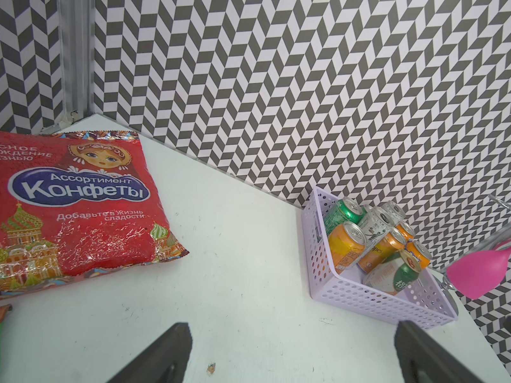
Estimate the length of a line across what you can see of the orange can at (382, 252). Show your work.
Actual size ~ 12.1 cm
Edge pixels: (364, 271), (401, 234)
Size in the image = sqrt((401 - 364)**2 + (271 - 234)**2) = 52 px
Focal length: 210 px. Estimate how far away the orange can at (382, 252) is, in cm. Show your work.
Depth = focal length * actual size / size in the image = 210 * 12.1 / 52 = 48.9 cm
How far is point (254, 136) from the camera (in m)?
0.503
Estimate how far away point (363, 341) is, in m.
0.397
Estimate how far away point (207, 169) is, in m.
0.492
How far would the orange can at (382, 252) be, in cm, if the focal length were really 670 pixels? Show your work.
Depth = focal length * actual size / size in the image = 670 * 12.1 / 52 = 155.9 cm
